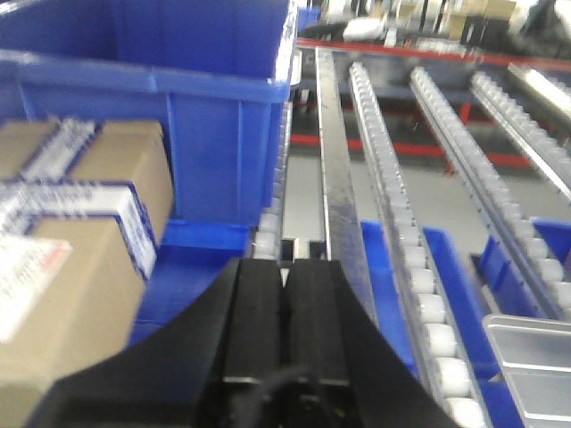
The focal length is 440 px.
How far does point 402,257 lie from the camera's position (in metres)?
0.486

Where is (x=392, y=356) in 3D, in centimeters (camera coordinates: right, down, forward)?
(2.1, 2.9, 8.1)

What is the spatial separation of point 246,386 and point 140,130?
347 mm

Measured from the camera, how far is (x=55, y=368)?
228 millimetres

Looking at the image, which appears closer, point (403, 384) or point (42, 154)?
point (403, 384)

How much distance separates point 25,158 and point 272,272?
1.058 ft

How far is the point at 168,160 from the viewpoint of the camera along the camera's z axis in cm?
42.7

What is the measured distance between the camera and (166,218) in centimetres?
43.2

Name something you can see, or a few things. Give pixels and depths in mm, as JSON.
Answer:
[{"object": "tray", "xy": [535, 357], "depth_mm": 368}]

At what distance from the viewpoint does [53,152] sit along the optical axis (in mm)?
369

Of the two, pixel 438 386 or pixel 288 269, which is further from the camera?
pixel 438 386

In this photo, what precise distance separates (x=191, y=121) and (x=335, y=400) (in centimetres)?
35.5

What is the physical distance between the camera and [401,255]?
49.2cm

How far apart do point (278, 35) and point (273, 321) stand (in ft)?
2.371

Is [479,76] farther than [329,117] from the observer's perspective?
Yes

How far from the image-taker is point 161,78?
37.0 cm

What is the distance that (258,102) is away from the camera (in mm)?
384

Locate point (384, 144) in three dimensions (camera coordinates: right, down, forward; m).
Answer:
(0.188, -0.088, 0.751)
